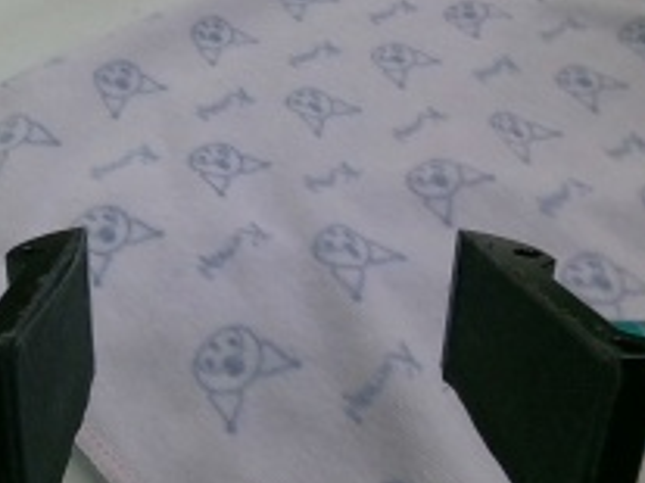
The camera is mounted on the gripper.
Say which is more distant from the camera: the point at (500, 48) or the point at (643, 394).

the point at (500, 48)

What's the distance from my viewpoint to the point at (366, 210)? Roughly is fine.

about 254 mm

Please report the distance between the lens and the point at (481, 110). Roughly is fine.

about 302 mm

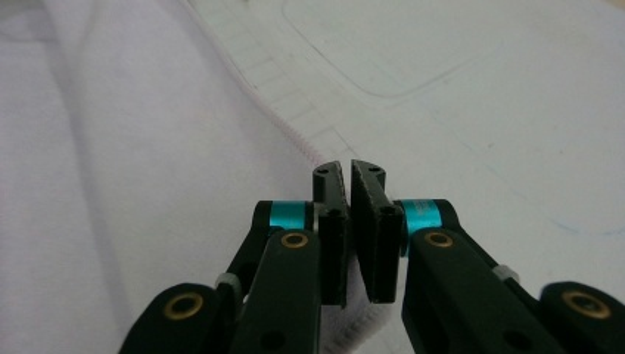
Say which is more distant from the camera: the point at (189, 68) or the point at (613, 188).

the point at (189, 68)

What's the distance from my viewpoint to the mat at (478, 95)? Roughly is fine.

about 216 mm

Please report the distance between the lens and the point at (148, 36). Roughly is fine.

about 258 mm

